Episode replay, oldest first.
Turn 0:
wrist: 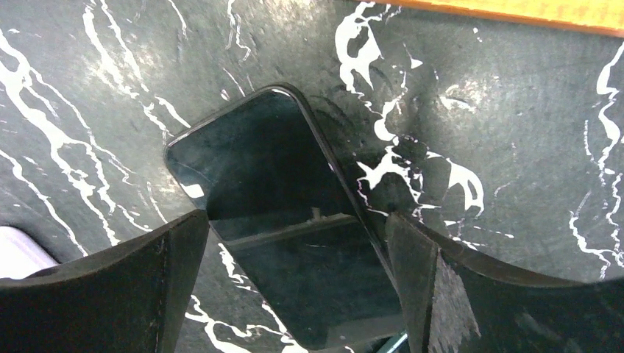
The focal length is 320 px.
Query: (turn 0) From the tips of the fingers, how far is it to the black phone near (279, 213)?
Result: 0.8 cm
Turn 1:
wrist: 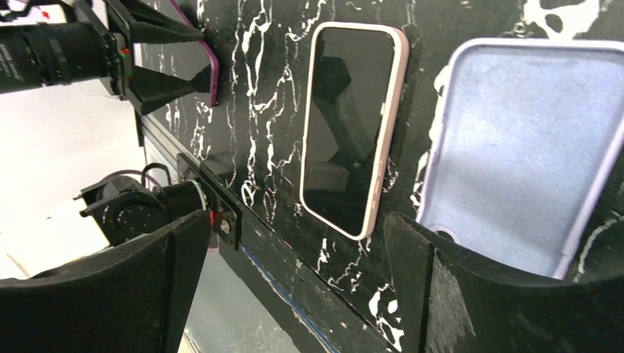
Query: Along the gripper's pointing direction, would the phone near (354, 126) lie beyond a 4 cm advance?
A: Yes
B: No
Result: A
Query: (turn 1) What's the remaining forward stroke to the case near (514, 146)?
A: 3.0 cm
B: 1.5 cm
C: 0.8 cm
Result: A
